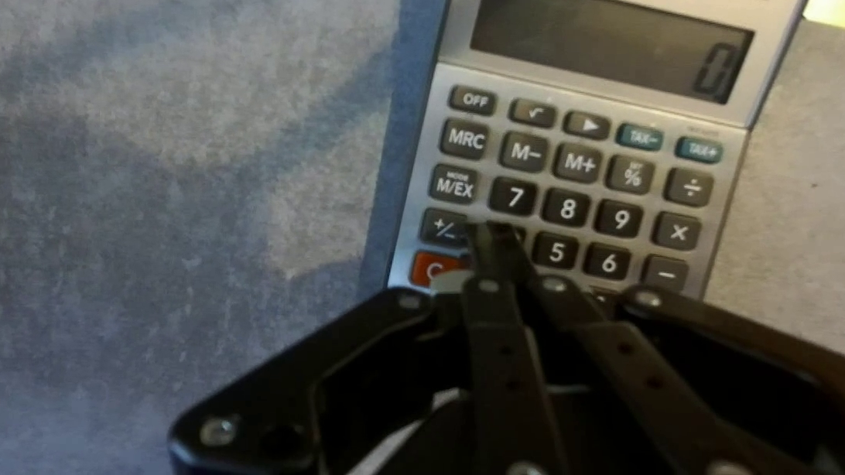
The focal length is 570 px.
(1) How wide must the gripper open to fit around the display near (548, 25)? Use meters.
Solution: 0.02 m
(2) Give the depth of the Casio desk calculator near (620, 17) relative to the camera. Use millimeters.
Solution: 170 mm
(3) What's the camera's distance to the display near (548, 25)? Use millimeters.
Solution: 171 mm
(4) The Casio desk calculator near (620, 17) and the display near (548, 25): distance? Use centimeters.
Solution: 2 cm
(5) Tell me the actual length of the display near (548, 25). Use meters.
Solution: 0.08 m
